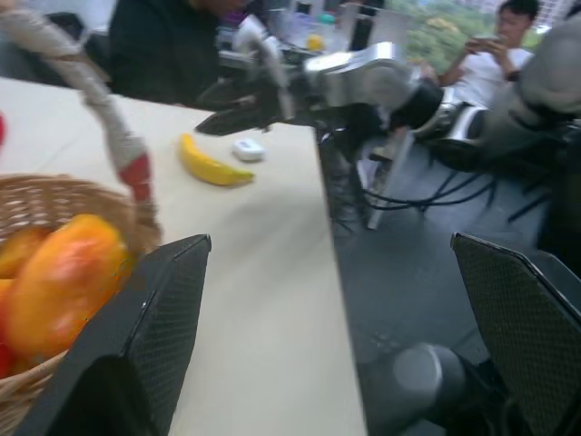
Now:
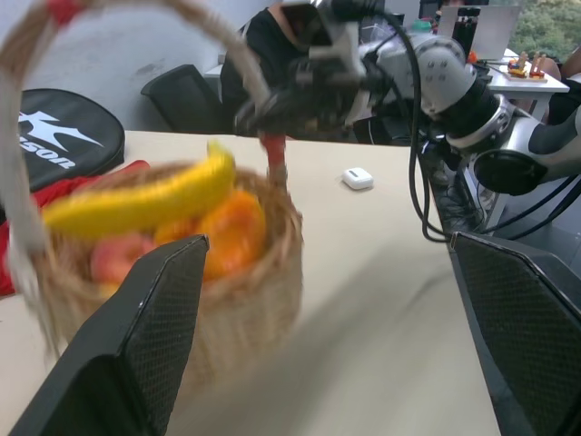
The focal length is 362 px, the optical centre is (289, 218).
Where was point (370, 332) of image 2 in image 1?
[246, 297]
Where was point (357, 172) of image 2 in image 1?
[248, 143]
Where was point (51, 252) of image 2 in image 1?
out of view
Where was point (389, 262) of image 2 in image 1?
[272, 231]
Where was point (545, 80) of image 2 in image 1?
hidden
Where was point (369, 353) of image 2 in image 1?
[242, 318]
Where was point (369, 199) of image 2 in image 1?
[258, 171]
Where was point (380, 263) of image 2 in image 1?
[263, 231]
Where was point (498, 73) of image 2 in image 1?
hidden
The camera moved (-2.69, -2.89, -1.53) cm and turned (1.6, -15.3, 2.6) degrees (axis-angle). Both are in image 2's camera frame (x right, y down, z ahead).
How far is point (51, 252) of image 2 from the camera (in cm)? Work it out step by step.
Match in image 1: out of view, so can't triangulate
Depth by eye ≈ 21.8 cm
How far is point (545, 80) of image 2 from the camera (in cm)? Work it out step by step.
Match in image 1: hidden, so can't triangulate
Depth by eye ≈ 108.9 cm
